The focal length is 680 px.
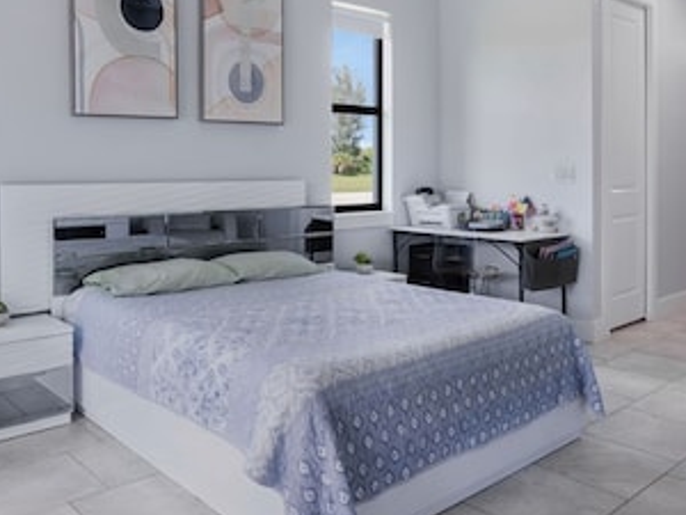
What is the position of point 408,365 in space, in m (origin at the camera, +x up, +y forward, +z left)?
(-0.36, 2.45, -0.23)

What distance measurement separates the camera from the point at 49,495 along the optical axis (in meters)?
2.76

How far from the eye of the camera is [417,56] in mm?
5379

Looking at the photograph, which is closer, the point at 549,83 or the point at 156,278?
the point at 156,278

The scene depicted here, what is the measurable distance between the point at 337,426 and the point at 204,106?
8.45 feet

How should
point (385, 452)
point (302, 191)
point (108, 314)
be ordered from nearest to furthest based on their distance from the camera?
point (385, 452)
point (108, 314)
point (302, 191)

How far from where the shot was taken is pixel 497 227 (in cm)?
491

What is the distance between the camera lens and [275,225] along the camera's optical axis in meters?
4.51

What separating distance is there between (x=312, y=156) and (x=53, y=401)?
2265 mm

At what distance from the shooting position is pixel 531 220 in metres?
4.94

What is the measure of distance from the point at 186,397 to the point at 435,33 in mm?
3958

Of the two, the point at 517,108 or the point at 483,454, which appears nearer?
the point at 483,454

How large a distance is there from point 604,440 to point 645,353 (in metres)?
1.58

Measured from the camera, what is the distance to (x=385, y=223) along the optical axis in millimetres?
5316

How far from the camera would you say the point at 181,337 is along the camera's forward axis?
2766 millimetres

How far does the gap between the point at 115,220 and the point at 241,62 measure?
129 centimetres

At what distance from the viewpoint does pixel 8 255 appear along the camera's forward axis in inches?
138

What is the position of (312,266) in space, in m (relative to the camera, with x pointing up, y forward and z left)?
(-0.04, 4.24, 0.19)

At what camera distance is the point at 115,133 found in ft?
12.6

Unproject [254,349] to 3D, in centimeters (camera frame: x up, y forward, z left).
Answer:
(-32, 253, 31)

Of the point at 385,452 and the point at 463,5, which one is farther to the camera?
the point at 463,5

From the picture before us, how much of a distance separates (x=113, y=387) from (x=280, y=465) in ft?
4.34

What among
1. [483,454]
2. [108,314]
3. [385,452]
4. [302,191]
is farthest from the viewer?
[302,191]
